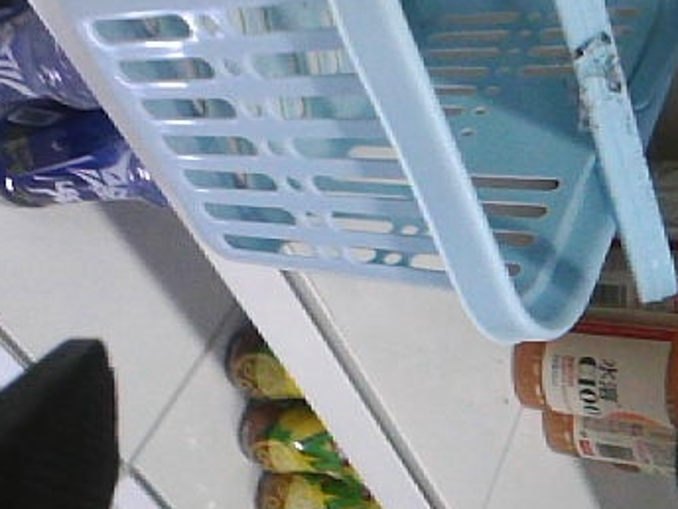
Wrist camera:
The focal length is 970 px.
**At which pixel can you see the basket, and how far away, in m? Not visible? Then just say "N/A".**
294,103, 0.325 m

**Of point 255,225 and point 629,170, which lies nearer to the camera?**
Pretty sure it's point 629,170.

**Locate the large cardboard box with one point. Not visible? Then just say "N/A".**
N/A

